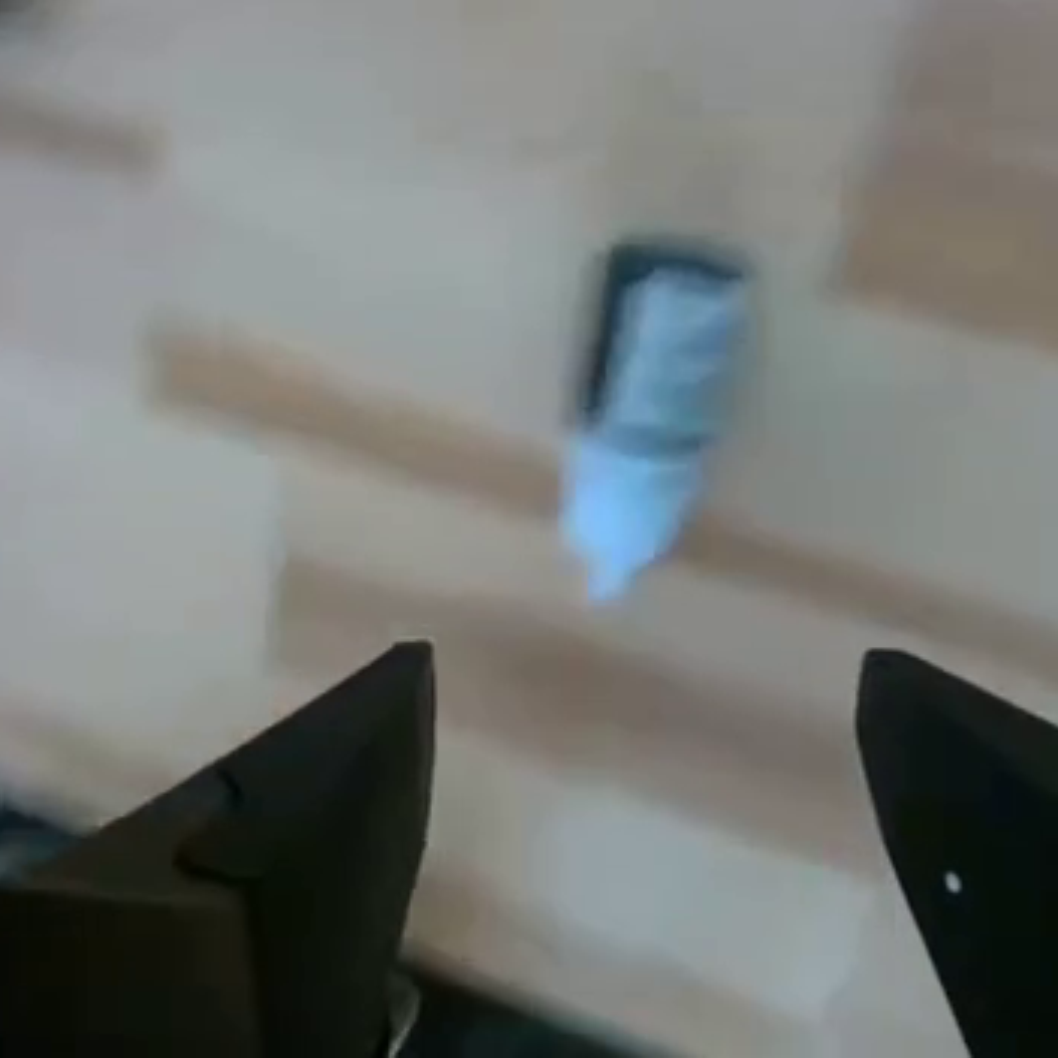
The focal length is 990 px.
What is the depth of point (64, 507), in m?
0.181
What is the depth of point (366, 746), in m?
0.080
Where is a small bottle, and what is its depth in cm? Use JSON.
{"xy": [673, 308], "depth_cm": 12.2}
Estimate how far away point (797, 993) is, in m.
0.172
